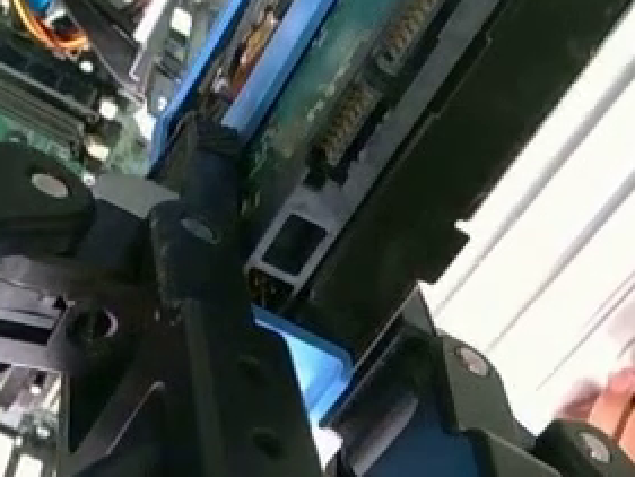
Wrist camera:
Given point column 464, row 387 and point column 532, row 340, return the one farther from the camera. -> point column 532, row 340
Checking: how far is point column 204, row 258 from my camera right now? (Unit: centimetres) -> 11.4 cm
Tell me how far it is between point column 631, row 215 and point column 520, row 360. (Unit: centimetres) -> 10.1 cm
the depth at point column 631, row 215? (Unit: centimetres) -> 47.6 cm
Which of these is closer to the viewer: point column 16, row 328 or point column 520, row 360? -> point column 16, row 328
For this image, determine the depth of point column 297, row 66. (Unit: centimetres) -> 15.0 cm
